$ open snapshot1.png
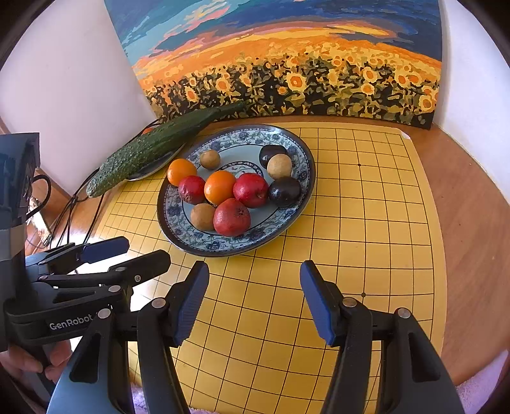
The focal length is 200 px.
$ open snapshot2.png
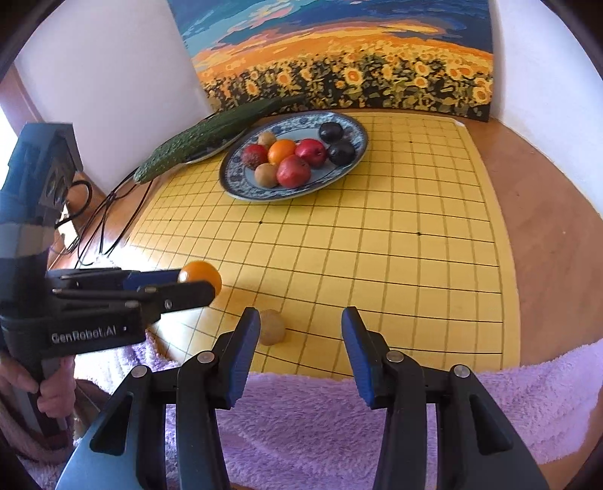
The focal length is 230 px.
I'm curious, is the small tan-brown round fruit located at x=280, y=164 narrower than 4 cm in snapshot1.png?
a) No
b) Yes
b) Yes

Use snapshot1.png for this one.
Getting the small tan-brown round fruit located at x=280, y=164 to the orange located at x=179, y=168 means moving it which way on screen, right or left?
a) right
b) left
b) left

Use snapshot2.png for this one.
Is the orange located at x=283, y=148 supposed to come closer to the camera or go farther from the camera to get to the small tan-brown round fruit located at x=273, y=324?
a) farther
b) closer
b) closer

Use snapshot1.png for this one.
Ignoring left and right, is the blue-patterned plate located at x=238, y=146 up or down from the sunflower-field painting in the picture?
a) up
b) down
b) down

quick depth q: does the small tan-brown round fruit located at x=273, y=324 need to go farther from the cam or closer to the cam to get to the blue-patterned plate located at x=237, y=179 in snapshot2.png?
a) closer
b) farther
b) farther

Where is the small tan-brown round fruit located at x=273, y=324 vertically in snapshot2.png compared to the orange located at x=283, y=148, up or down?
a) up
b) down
b) down

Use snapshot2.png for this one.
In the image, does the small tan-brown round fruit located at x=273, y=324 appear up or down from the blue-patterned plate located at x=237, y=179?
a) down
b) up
a) down

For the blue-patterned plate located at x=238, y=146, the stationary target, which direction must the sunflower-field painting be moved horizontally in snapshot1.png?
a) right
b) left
b) left

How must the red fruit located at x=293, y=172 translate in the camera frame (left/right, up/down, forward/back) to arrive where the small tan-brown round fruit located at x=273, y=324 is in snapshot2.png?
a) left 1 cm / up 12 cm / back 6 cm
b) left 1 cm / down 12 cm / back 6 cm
b) left 1 cm / down 12 cm / back 6 cm

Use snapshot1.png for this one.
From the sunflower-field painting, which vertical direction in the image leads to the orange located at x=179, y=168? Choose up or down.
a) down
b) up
a) down

